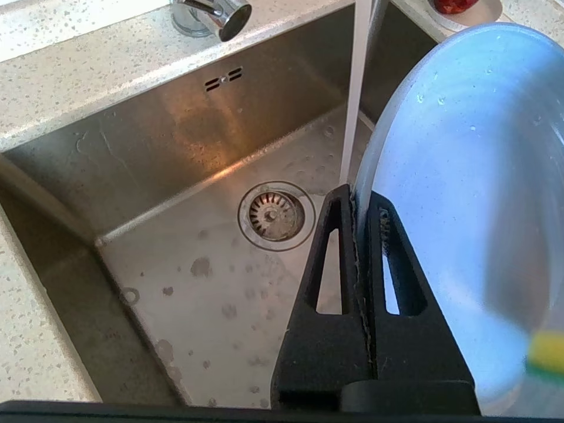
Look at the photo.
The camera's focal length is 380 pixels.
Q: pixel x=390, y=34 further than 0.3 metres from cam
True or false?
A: True
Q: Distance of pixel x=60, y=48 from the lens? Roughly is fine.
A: 44 centimetres
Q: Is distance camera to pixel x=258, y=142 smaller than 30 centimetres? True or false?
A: False
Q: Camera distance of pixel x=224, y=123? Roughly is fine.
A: 55 centimetres
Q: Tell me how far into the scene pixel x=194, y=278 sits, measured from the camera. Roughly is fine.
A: 56 centimetres
